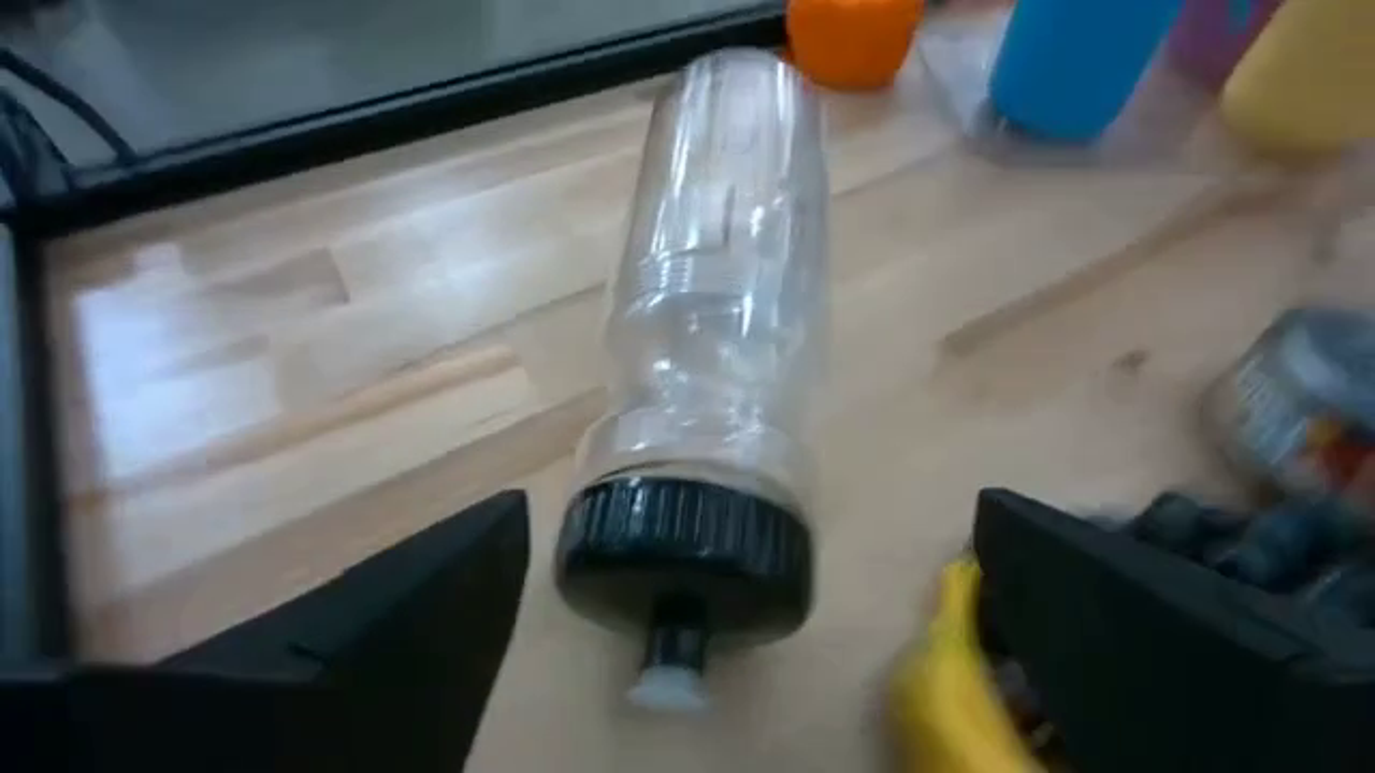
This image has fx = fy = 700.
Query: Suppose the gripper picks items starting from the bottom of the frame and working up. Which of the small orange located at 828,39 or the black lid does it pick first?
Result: The black lid.
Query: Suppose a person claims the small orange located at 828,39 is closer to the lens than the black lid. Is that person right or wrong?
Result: Wrong.
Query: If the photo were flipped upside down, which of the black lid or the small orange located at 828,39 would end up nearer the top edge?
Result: The black lid.
